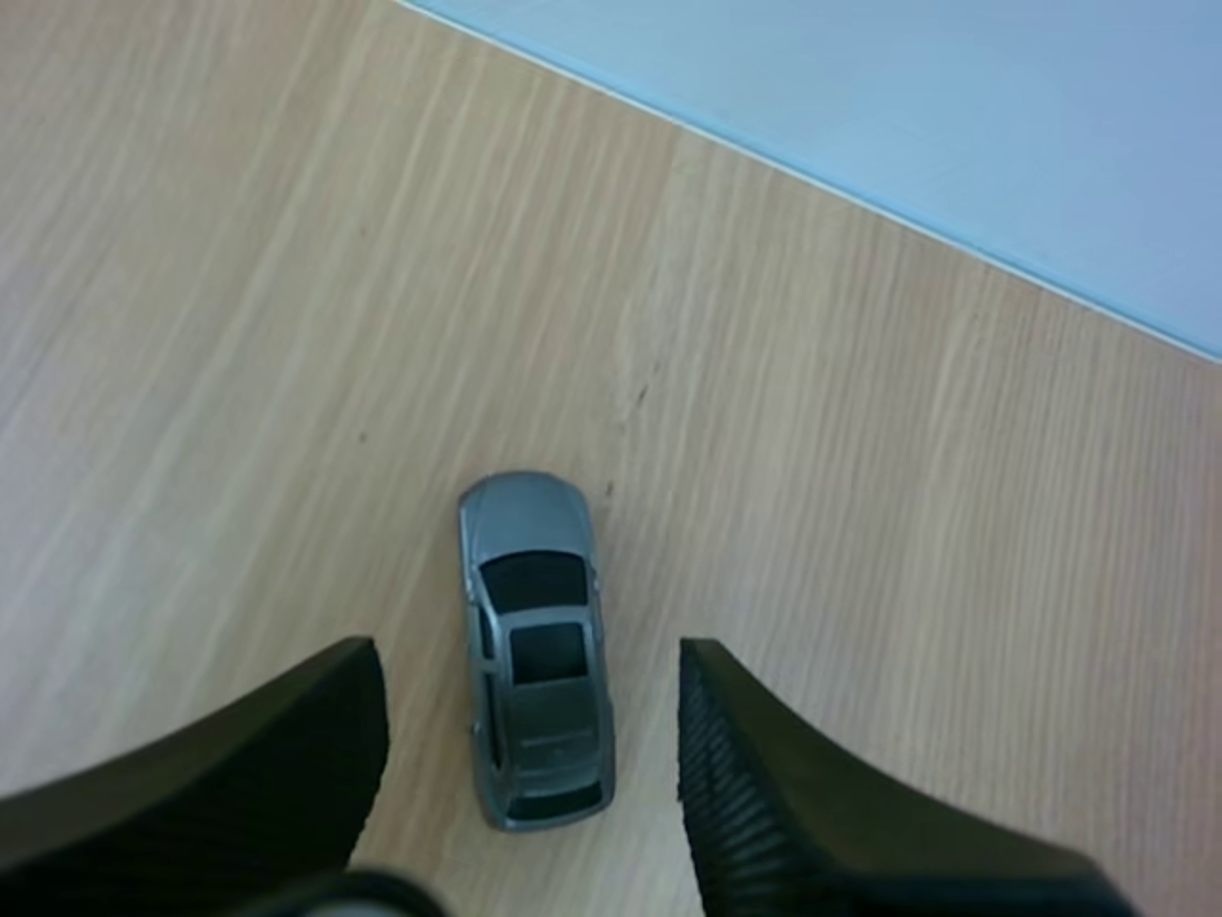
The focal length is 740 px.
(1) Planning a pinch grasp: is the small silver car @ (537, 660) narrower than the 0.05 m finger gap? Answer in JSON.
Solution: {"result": true}
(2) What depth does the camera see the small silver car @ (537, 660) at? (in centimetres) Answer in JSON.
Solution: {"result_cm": 13.2}
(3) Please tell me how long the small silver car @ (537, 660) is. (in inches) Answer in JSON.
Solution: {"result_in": 2.6}
